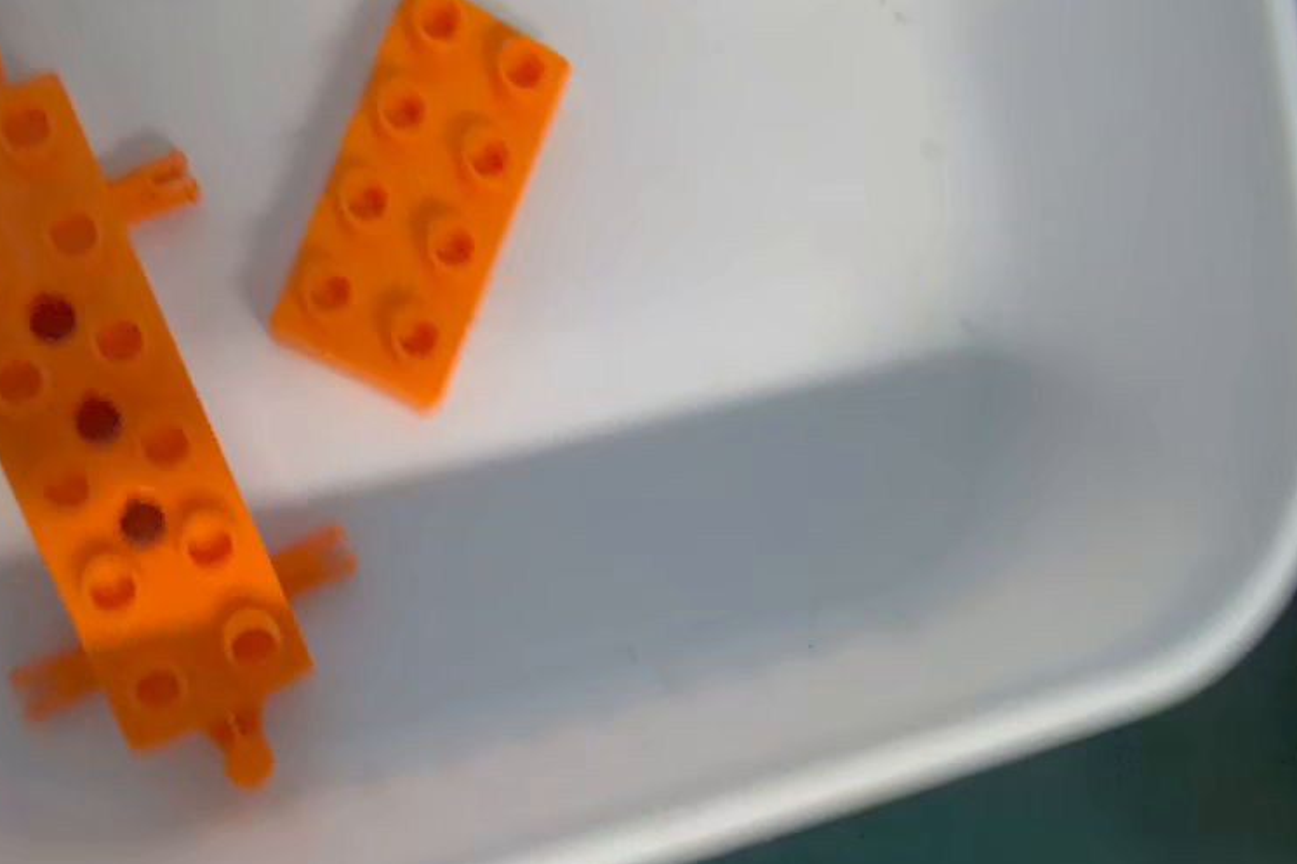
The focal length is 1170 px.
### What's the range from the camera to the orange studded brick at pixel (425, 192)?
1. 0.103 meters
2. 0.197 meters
2. 0.197 meters

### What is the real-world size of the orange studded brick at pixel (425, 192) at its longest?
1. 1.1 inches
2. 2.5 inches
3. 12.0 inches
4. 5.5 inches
2. 2.5 inches

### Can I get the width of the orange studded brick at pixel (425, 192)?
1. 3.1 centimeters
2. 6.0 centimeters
1. 3.1 centimeters

